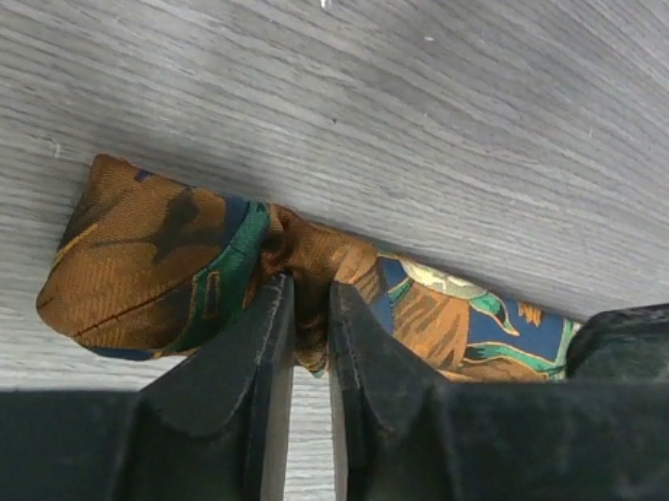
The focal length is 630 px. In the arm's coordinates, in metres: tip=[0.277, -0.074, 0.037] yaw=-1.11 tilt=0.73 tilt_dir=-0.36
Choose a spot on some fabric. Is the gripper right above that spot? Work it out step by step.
Fabric: at (171, 249)
Where the gripper would land: (258, 250)
Gap right in the picture ~ -0.032 m
Gap up in the picture ~ 0.019 m
Picture right, in the arm's axes = (cos(yaw), sin(yaw)) = (cos(-1.11), sin(-1.11)) = (0.445, -0.896)
Picture up, in the arm's axes = (-sin(yaw), cos(yaw)) = (0.896, 0.445)
Move = gap right * picture right + gap up * picture up = -0.032 * (0.445, -0.896) + 0.019 * (0.896, 0.445) = (0.003, 0.037) m
Goal = tip + move = (0.277, -0.074) + (0.003, 0.037) = (0.280, -0.037) m
Length of the move = sqrt(0.003**2 + 0.037**2) = 0.037 m
Lined up (within 0.02 m)? 0.037 >= 0.02, so no
